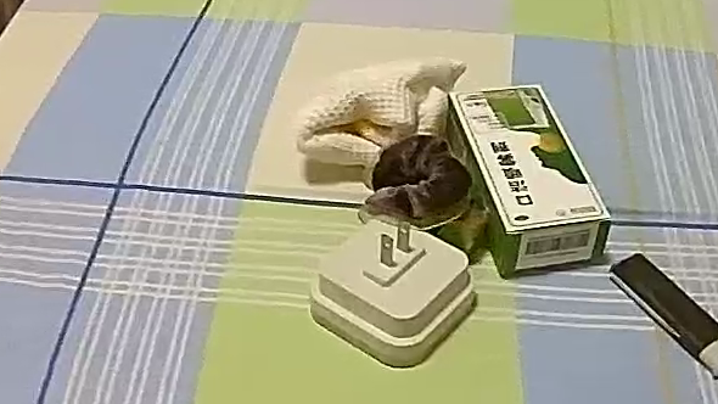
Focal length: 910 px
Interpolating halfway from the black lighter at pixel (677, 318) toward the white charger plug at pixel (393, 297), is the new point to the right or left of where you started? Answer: Left
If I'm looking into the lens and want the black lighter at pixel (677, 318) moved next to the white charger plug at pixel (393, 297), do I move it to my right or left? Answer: Right
